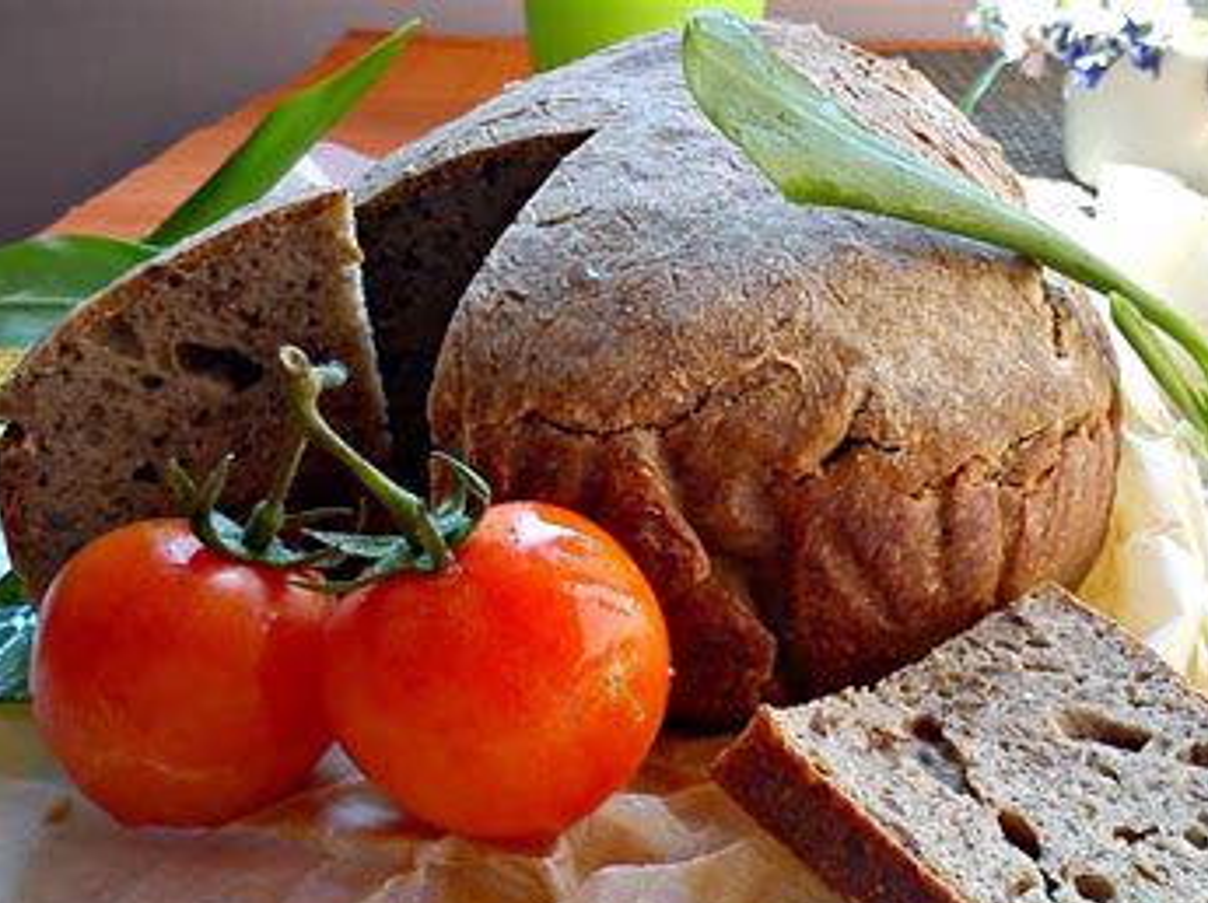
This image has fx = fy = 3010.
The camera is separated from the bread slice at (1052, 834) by 567 millimeters.
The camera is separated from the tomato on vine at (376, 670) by 556 millimeters.
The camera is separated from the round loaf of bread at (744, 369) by 588 millimeters.
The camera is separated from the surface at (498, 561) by 557 millimeters.
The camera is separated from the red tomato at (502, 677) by 554 millimeters.
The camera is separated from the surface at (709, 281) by 595 millimeters.
